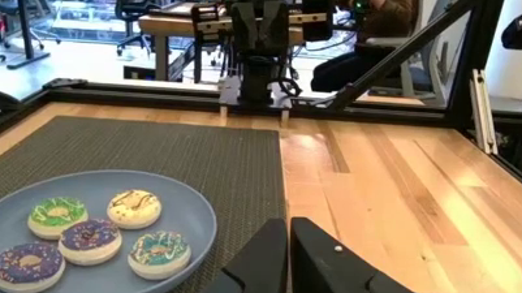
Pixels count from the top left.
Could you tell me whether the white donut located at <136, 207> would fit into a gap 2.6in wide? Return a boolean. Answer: True
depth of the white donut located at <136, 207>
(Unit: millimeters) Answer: 402mm.
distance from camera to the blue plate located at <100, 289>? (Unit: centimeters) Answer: 32.8cm.
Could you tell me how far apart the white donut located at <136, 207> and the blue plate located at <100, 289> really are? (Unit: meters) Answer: 0.094m.
